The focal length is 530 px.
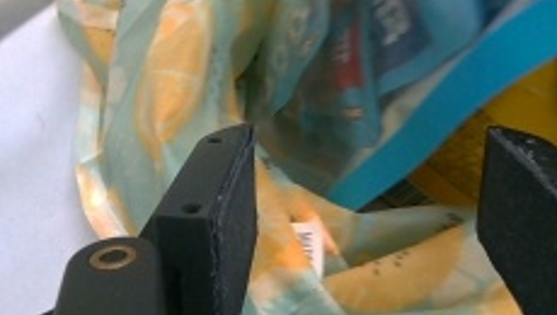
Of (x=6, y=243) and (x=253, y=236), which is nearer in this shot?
(x=253, y=236)

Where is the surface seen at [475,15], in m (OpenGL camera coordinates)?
(0.040, 0.028, -0.103)

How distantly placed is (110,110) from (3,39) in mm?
65

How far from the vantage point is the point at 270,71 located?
177 millimetres

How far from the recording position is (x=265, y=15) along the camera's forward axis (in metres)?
0.17

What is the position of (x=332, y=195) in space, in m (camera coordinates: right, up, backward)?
(0.017, -0.011, -0.158)

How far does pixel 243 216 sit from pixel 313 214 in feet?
0.21

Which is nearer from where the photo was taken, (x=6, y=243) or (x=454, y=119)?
(x=454, y=119)

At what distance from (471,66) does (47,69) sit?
155 millimetres

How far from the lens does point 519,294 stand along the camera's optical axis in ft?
0.29

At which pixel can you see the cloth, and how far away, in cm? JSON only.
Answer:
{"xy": [168, 52], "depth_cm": 15.2}

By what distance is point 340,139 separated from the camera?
0.496 feet

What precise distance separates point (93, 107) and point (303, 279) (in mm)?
105

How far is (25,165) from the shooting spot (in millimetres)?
180

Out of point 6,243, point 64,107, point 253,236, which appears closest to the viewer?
point 253,236

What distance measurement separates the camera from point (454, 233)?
5.82 inches

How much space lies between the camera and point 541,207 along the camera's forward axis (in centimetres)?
8.2

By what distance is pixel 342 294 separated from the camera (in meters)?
0.14
